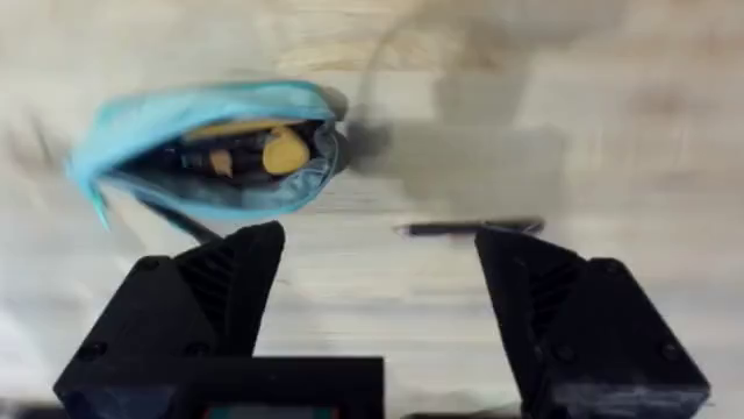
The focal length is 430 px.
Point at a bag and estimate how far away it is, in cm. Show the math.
Pixel: (143, 121)
Opposite edges: (71, 158), (339, 146)
Size in the image = sqrt((339 - 71)^2 + (158 - 146)^2) = 268 px
True size ≈ 21.7 cm
Depth = focal length * true size / size in the image = 430 * 21.7 / 268 = 34.8 cm
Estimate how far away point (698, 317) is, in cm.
42.4
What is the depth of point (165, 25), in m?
0.383
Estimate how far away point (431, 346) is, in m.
0.461
